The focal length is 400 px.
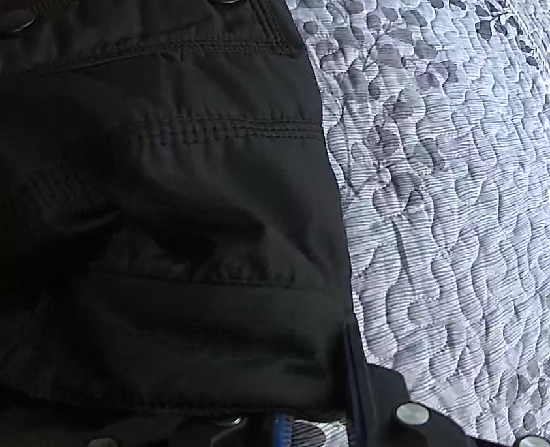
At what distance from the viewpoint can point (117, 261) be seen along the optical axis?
0.103m

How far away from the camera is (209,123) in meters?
0.114

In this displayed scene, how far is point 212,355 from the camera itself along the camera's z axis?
0.098 metres

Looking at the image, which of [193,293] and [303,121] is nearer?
[193,293]

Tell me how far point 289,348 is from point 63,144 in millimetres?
87

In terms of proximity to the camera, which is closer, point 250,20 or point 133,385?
point 133,385

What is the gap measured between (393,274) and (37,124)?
17.5 centimetres

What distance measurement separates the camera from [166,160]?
105 mm

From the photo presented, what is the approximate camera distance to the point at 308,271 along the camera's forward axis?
4.47 inches

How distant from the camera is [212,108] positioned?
0.383 feet

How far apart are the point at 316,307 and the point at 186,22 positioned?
108 millimetres

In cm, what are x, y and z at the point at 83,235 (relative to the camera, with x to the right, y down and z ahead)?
(-5.3, 0.3, 10.2)

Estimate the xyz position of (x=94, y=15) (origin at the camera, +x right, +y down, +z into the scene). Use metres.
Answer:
(-0.069, -0.078, 0.125)

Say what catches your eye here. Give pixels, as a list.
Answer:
- grey leaf-patterned quilt [511,141]

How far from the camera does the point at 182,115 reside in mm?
112

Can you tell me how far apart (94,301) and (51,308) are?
0.017 meters

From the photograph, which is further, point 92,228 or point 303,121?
point 303,121

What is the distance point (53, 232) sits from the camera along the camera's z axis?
9.9cm
